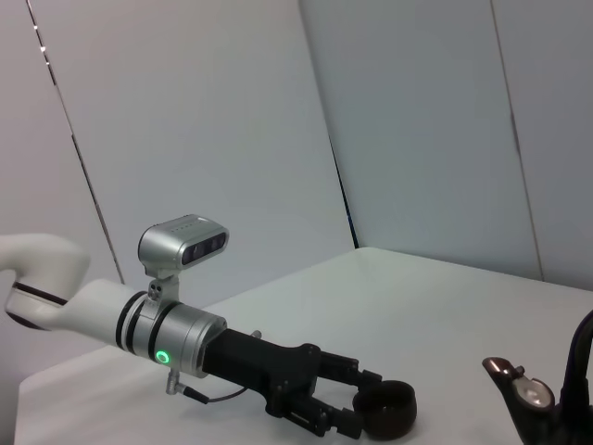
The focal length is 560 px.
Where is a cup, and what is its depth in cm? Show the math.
Pixel: (384, 410)
Endpoints: (360, 415), (416, 405)
Size in the image = √((416 − 360)² + (415 − 405)²) = 57 px
Actual size ≈ 4.6 cm
Depth = focal length × actual size / size in the image = 560 × 4.6 / 57 = 45.2 cm
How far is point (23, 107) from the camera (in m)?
0.783
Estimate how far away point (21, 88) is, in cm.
78.0
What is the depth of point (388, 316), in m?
0.690
